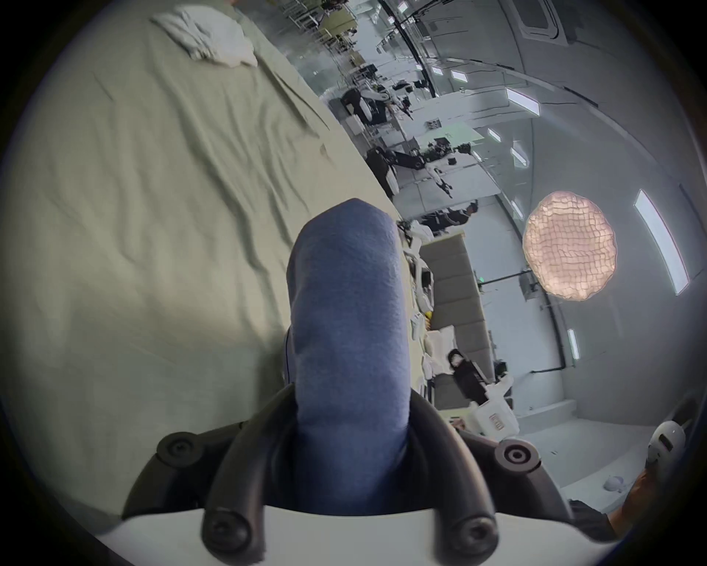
The surface at (448, 164) appears at a camera distance of 2.24 m.
As far as I can tell, the surface at (411, 430) is 0.06 m from the camera.
The straight-line distance between the surface at (435, 116) and the surface at (448, 164) is 3.53 m.
Given the surface at (408, 252) and the surface at (381, 105), the farther one from the lens is the surface at (381, 105).
Between the surface at (530, 276) and the surface at (435, 116), the more distant from the lens is the surface at (530, 276).
From the viewpoint of this photo, the surface at (463, 135) is 2.89 m away.
